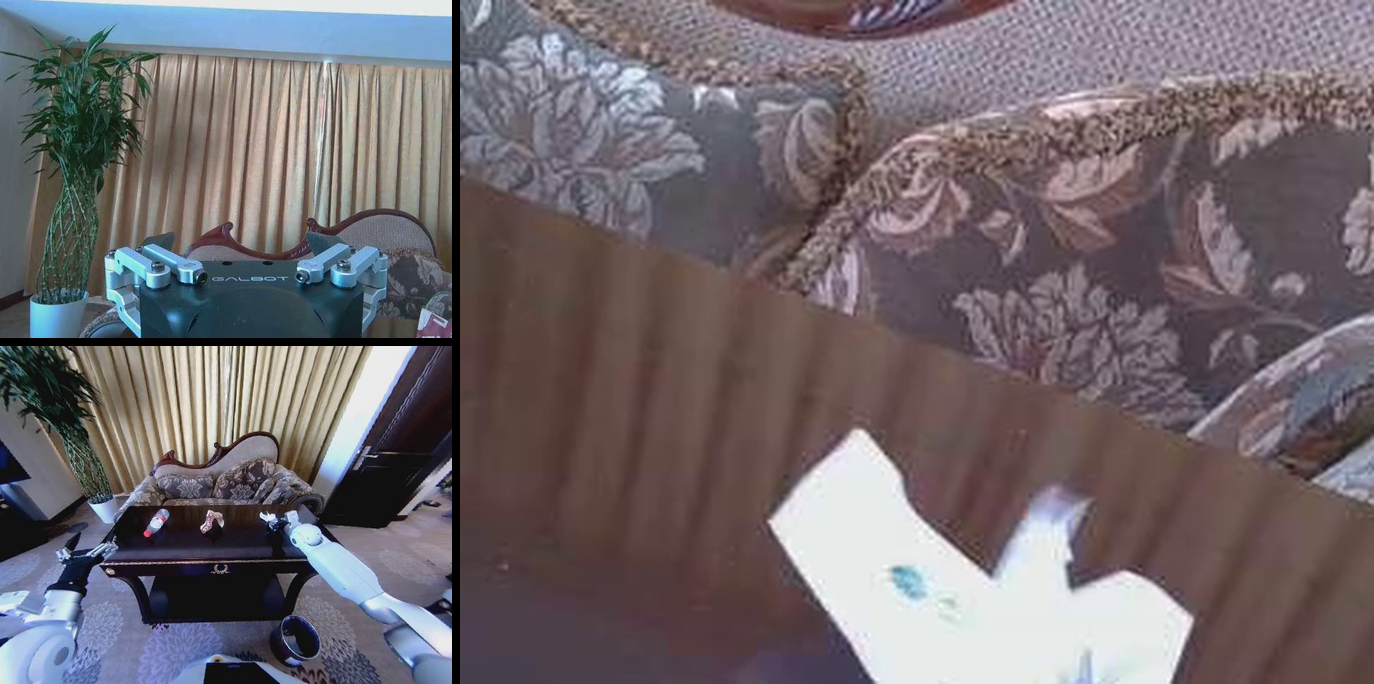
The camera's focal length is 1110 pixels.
> camera to the spot at [1352, 86] distance pls
a: 2.10 m
b: 1.21 m
c: 3.65 m
b
> Who's farther from the camera here, the spot at [667, 196] or the spot at [1369, 380]?
a: the spot at [667, 196]
b: the spot at [1369, 380]
a
> Tell me the distance between the camera and the spot at [563, 7].
a: 1.40 m
b: 6.20 m
c: 13.05 m
d: 2.95 m
a
> Range to the spot at [999, 4]?
a: 2.25 m
b: 1.49 m
b
> Order the spot at [1180, 224] and the spot at [994, 92] by distance to the camera: which is closest?
a: the spot at [1180, 224]
b: the spot at [994, 92]
a
> What's the spatial distance between the spot at [1352, 86] and the spot at [999, 4]?
a: 1.00 m
b: 0.49 m
b
> Give the 3D distance separating the spot at [1369, 380] and the spot at [563, 7].
a: 1.03 m
b: 1.61 m
a
